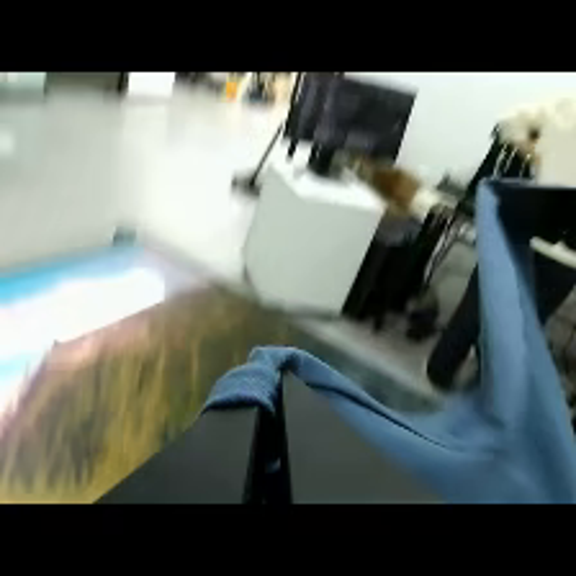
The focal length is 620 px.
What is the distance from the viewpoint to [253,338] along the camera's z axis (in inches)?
50.62
